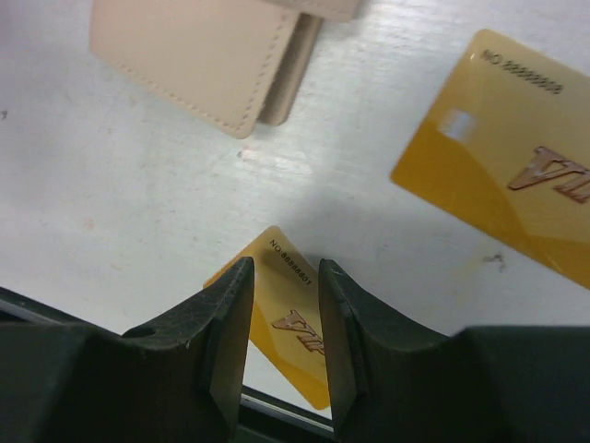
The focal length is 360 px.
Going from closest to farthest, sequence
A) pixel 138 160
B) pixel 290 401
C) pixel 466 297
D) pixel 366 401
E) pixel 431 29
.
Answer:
pixel 366 401 → pixel 431 29 → pixel 466 297 → pixel 138 160 → pixel 290 401

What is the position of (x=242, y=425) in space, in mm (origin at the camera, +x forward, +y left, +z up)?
(204, 28, -116)

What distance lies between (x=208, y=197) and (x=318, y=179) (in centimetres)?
5.0

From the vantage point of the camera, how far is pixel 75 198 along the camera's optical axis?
0.18 m

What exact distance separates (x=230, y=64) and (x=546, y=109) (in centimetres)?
9.7

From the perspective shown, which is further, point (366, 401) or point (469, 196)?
point (469, 196)

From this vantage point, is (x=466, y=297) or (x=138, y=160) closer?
(x=466, y=297)

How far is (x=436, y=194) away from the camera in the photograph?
12.6 cm

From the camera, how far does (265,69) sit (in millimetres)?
113

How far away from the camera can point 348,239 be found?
14.3cm

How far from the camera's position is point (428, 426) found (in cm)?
4.4

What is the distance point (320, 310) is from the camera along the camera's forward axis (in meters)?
0.14

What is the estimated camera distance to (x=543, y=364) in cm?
3.1

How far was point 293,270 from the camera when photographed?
0.16 metres

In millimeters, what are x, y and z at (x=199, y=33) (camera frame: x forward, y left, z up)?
(114, 30, 59)

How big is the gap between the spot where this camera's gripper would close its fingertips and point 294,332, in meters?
0.04

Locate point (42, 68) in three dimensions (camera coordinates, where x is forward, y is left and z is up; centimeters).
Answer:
(16.1, 11.2, 6.8)

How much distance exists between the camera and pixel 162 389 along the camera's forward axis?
5.2 centimetres

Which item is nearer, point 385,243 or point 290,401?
point 385,243

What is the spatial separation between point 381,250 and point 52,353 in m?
0.12

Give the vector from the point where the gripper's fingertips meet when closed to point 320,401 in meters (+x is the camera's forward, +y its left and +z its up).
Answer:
(0.029, -0.016, -0.071)

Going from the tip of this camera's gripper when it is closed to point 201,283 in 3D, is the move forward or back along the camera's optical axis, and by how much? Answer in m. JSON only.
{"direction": "forward", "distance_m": 0.026}

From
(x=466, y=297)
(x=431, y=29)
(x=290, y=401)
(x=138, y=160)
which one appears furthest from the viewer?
(x=290, y=401)

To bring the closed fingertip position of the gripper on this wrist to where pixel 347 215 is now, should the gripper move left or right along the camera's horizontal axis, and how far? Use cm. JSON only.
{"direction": "right", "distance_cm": 2.4}

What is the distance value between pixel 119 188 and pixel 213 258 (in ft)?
0.18

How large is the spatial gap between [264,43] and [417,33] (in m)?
0.05

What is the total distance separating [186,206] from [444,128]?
109mm
